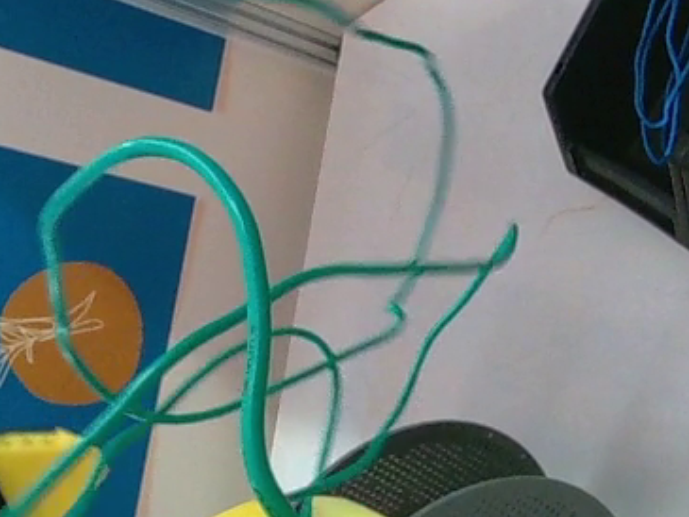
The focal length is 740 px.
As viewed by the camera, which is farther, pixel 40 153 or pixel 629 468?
pixel 40 153

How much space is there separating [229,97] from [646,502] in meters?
0.686

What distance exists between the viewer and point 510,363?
546 millimetres

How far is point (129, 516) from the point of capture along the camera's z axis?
0.835m

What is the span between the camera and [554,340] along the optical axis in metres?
0.515

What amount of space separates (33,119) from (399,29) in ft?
1.376

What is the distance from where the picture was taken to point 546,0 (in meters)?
0.605

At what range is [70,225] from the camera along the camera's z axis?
82.6 centimetres

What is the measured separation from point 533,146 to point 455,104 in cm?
12.7

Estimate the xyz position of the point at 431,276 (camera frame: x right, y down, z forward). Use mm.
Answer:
(75, 16, 656)

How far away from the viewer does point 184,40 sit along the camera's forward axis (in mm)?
906

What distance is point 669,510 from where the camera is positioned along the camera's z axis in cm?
41.2

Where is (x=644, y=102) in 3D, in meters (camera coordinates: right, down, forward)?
(0.174, -0.090, 0.444)

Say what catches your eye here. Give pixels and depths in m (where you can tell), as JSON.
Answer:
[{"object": "green cable", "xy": [255, 265]}, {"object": "spool", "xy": [506, 512], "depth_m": 0.351}]

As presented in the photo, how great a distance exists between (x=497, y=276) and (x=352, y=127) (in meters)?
0.341

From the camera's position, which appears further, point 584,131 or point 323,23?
point 323,23

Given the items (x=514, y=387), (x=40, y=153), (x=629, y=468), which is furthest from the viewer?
(x=40, y=153)

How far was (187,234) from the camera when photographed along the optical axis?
2.928 feet
